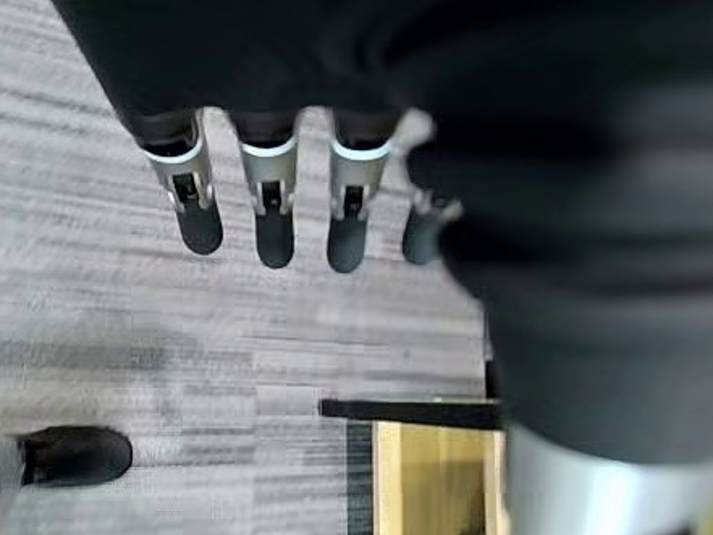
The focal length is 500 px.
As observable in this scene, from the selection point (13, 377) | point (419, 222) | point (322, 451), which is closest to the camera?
point (419, 222)

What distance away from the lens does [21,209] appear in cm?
52.6

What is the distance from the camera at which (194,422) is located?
0.550 m

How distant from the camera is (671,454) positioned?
0.223ft

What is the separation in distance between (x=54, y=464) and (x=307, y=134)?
1.573 feet

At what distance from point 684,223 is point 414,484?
0.554 m

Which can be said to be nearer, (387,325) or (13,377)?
(13,377)

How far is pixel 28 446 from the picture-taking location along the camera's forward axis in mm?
462

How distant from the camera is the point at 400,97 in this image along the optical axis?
66mm

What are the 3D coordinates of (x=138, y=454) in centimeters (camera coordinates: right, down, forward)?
(-23.7, 20.3, 51.9)

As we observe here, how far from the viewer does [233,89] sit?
3.24 inches

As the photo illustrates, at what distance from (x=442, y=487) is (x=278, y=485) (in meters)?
0.195

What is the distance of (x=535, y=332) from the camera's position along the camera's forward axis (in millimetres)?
63

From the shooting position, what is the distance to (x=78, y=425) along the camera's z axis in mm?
503

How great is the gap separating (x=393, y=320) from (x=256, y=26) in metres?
0.629

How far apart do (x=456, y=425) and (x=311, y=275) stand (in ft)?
1.003

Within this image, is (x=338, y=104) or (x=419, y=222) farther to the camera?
(x=419, y=222)

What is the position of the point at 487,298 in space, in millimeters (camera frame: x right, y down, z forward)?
(18, 4, 68)

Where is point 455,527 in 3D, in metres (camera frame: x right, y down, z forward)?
(0.115, 0.302, 0.550)

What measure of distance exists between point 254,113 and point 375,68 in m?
0.037

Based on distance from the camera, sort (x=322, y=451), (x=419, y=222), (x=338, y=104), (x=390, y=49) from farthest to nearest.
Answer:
(x=322, y=451), (x=419, y=222), (x=338, y=104), (x=390, y=49)

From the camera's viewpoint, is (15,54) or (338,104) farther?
(15,54)

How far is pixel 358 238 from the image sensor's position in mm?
172
